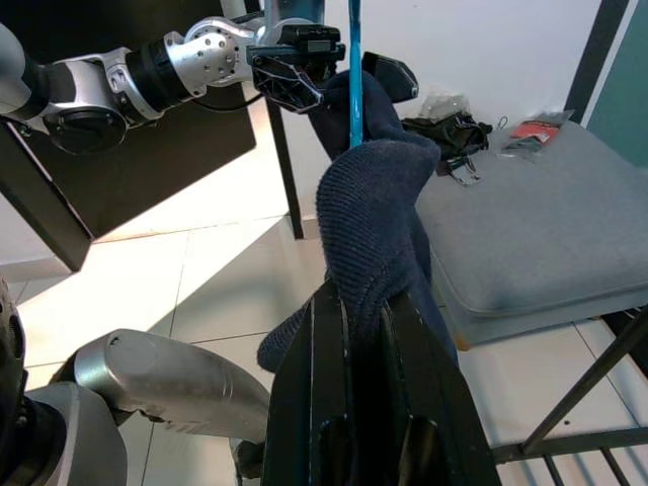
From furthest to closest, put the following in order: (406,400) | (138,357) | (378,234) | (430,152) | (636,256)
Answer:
(636,256) > (138,357) > (430,152) > (378,234) > (406,400)

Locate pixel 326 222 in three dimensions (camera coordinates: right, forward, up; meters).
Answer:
(0.001, 0.092, 0.003)

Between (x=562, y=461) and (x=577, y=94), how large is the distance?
87.5 centimetres

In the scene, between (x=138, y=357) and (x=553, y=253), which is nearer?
(x=138, y=357)

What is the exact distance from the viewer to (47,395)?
0.34 meters

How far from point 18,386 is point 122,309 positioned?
1.01 m

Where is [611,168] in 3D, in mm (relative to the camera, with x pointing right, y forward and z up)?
(644, 913, 145)

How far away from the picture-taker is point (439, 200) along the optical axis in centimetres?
89.7

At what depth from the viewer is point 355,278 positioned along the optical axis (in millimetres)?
85

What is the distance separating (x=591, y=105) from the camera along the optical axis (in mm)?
1088

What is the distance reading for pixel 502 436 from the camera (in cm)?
83.5

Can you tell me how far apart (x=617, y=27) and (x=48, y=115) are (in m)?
1.19

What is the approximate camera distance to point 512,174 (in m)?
0.93

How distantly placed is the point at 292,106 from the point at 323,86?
2.8cm

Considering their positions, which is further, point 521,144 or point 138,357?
point 521,144

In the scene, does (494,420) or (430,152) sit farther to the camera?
(494,420)

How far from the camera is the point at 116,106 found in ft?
1.16

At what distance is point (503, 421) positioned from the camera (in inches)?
33.74

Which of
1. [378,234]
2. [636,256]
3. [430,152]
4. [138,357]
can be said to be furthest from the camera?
[636,256]

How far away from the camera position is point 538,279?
0.74m

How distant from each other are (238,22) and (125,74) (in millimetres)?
106

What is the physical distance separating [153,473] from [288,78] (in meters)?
0.93

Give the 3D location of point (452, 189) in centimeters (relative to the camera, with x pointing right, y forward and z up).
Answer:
(28.8, 91.6, 9.9)
